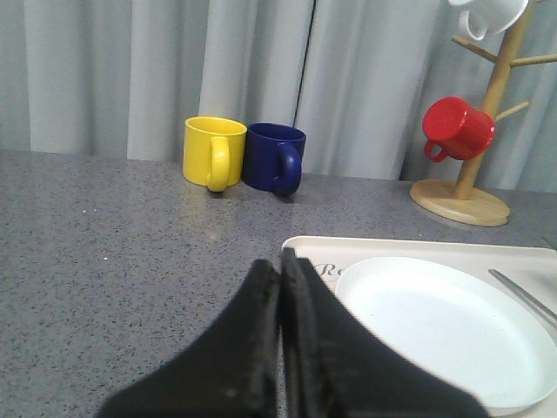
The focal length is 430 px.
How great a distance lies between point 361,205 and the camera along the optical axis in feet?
2.056

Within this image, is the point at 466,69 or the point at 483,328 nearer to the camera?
the point at 483,328

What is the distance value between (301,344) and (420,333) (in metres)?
0.329

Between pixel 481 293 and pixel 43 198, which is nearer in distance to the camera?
pixel 481 293

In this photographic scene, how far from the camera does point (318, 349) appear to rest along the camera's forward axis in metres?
0.073

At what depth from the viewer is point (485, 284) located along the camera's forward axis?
0.429 meters

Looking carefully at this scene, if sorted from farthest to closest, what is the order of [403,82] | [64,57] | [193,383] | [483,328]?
[403,82] > [64,57] > [483,328] > [193,383]

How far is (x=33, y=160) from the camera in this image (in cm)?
61.4

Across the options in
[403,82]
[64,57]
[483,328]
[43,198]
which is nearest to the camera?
[483,328]

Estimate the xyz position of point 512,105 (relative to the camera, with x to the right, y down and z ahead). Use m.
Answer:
(0.396, -0.142, 0.732)

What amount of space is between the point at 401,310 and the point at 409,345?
0.155 feet

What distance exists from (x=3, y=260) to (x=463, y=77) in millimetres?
680

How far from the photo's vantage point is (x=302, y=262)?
0.380 feet

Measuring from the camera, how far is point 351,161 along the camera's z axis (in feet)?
2.396

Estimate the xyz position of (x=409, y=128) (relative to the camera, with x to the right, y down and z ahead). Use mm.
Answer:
(218, -102, 716)

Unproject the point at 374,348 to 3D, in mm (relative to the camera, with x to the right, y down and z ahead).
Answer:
(16, 27, 73)

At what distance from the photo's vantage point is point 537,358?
0.358m

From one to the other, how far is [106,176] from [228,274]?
11.01 inches

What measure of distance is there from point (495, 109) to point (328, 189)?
0.264 meters

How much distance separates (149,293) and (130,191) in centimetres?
22.2

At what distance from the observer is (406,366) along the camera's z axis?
0.068m

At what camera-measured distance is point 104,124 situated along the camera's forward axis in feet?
2.199

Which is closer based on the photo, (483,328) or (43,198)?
(483,328)
